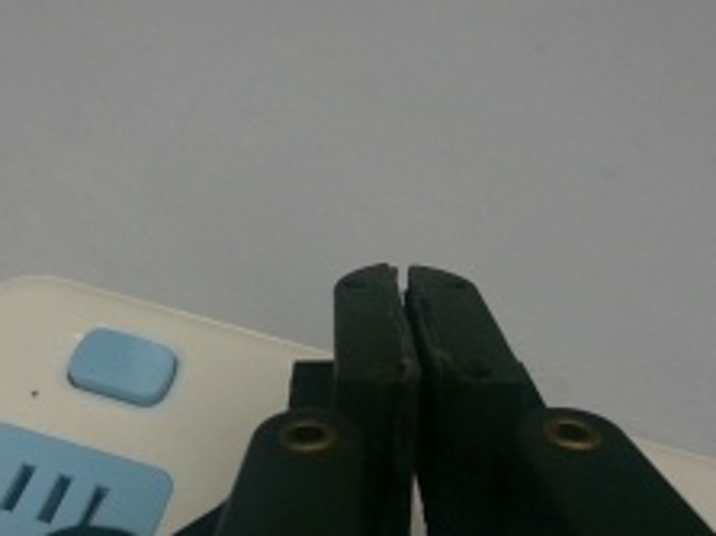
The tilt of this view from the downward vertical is 39 degrees.
